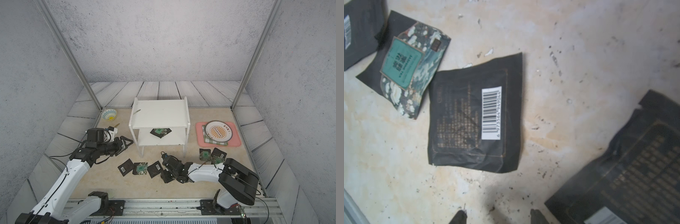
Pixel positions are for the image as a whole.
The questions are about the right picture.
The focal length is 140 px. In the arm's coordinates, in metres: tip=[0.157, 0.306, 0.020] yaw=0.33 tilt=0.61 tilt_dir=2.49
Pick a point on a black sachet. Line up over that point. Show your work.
Black sachet: at (639, 173)
Where the gripper would land: (504, 207)
Gap right in the image ≈ 0.076 m
Gap up in the image ≈ 0.031 m
Image right, in the arm's axes = (cos(yaw), sin(yaw)) = (cos(0.33), sin(0.33)) = (0.946, 0.324)
Image up, in the arm's axes = (-sin(yaw), cos(yaw)) = (-0.324, 0.946)
Move = gap right * image right + gap up * image up = 0.076 * (0.946, 0.324) + 0.031 * (-0.324, 0.946) = (0.062, 0.054) m
Target = tip + move = (0.157, 0.306) + (0.062, 0.054) = (0.219, 0.360) m
Length of the move = sqrt(0.062^2 + 0.054^2) = 0.082 m
Lined up before the move (within 0.02 m)? 0.082 >= 0.02, so no
